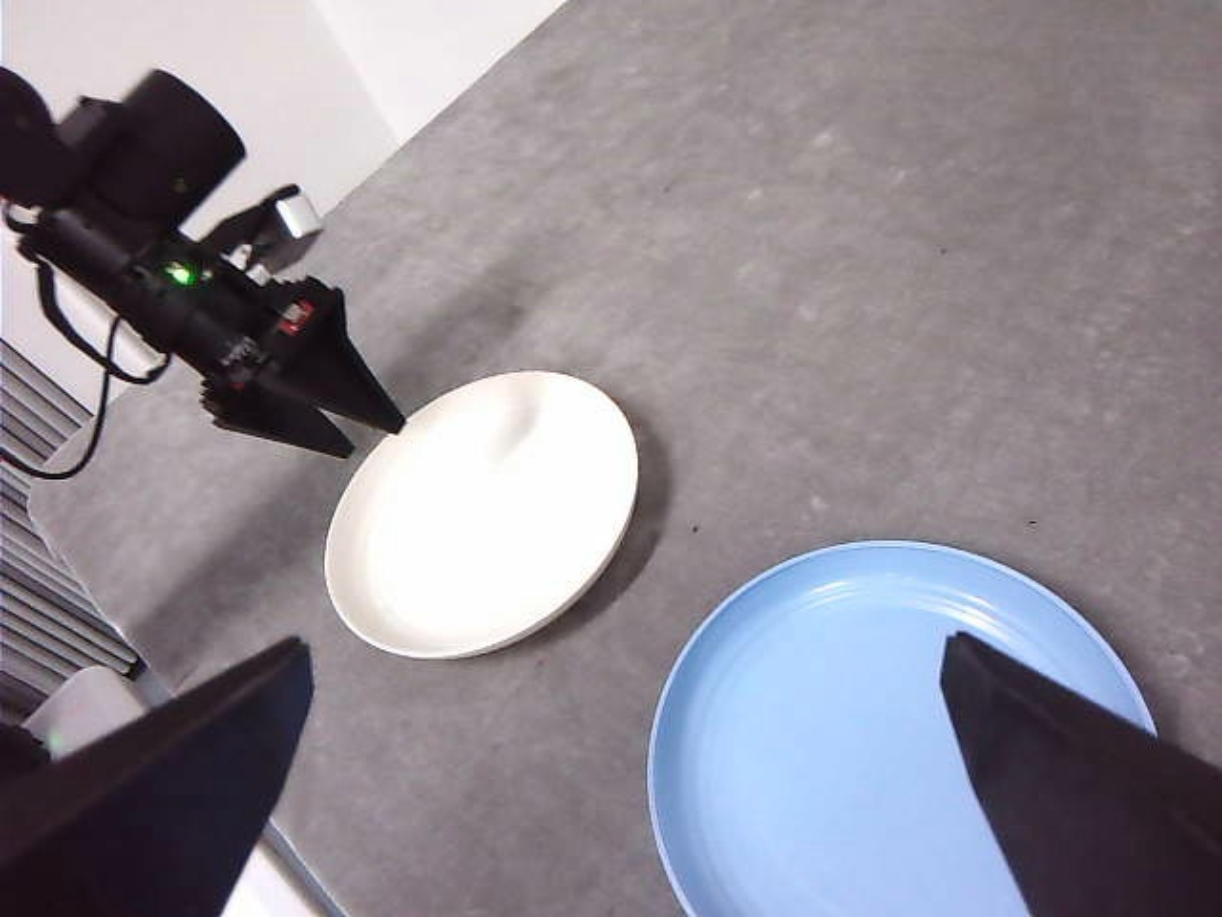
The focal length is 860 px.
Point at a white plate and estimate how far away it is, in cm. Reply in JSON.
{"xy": [478, 524], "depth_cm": 52.3}
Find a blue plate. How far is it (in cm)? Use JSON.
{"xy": [812, 791], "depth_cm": 36.8}
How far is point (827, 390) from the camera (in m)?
0.497
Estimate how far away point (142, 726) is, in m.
0.095
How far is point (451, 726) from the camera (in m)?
0.451
